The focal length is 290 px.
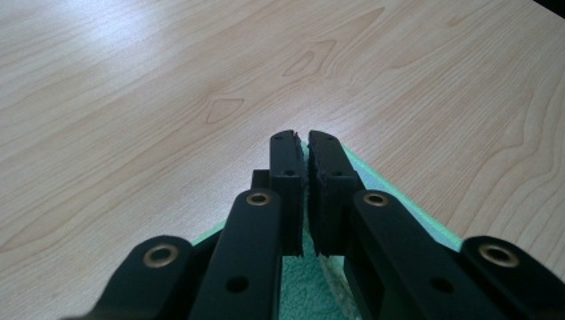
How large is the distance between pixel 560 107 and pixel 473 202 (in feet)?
0.446

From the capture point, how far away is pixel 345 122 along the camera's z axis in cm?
20.4

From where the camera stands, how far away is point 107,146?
17.4cm

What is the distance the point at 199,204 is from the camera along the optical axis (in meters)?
0.165

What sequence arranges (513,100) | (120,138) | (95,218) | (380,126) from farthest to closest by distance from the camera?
(513,100)
(380,126)
(120,138)
(95,218)

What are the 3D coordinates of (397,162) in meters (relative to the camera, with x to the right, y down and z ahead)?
(0.079, 0.002, 0.194)

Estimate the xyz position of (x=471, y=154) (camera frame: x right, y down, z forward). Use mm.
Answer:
(136, -4, 205)

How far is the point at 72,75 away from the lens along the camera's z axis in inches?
7.63

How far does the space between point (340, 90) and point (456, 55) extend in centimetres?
12.1

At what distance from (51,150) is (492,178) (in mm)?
284

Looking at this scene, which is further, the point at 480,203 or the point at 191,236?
the point at 480,203

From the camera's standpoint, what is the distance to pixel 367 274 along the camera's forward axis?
7.3cm

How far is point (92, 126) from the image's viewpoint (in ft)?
0.588

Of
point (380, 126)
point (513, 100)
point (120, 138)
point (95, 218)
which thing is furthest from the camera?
point (513, 100)

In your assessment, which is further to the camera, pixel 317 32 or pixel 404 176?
pixel 317 32

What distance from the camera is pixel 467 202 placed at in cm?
18.7

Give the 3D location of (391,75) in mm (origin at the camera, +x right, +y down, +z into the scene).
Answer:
(88, -67, 230)

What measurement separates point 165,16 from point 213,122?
10.8 centimetres

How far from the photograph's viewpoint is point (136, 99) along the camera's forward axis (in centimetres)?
19.2

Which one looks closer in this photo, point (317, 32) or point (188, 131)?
point (188, 131)

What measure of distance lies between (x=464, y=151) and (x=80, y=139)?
0.838 feet

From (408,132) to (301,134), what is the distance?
0.258ft

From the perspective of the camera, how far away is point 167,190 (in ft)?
0.547
